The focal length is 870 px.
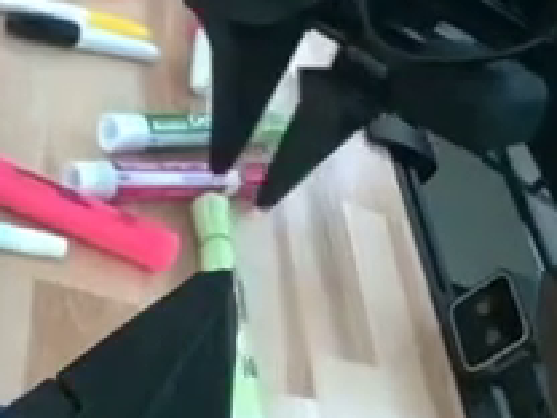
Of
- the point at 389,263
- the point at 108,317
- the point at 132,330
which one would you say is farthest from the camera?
the point at 389,263

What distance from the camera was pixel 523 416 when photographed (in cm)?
43.9

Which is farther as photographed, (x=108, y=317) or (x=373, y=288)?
(x=373, y=288)

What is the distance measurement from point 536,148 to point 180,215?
243.2 centimetres

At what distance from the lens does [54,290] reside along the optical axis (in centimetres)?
35.1

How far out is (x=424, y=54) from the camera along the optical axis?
301 millimetres

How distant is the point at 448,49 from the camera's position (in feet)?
0.993

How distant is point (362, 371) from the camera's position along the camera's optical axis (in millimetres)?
427

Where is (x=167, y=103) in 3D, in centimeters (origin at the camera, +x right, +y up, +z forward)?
(-5.9, 5.7, 46.9)

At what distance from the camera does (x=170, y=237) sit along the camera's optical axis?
384 millimetres

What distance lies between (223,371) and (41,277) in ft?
0.883

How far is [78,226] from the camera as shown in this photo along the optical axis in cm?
36.4

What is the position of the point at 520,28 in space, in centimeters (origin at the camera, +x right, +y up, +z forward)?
(24.2, 18.1, 84.7)

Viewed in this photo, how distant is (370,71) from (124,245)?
0.131m

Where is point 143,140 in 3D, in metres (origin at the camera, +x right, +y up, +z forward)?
(-0.064, 0.033, 0.419)

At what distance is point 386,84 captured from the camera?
0.313 m

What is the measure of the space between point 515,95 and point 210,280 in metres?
0.220

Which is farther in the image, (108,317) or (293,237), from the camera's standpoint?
(293,237)

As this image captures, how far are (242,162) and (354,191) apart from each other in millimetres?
100

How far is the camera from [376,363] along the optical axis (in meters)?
0.438

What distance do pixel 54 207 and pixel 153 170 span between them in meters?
0.057

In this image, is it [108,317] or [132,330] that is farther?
[108,317]

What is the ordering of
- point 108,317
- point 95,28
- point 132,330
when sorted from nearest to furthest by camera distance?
1. point 132,330
2. point 108,317
3. point 95,28
